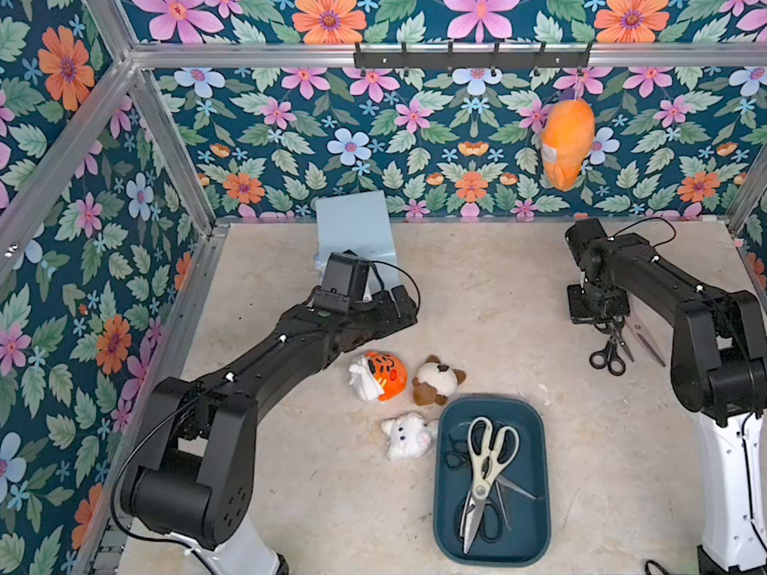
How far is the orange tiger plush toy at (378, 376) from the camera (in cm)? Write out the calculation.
Edges: (348, 376), (407, 376)
Physical span ≈ 9.9 cm
Apparent span = 407 − 348 = 59 px
Focal length ≈ 550 px
Depth = focal length × physical span ÷ apparent span = 550 × 9.9 ÷ 59 = 92.3 cm
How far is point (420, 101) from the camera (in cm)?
104.9
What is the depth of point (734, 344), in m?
0.665
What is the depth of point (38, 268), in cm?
78.3
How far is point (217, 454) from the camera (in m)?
0.467
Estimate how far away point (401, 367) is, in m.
0.982
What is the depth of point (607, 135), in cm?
110.9
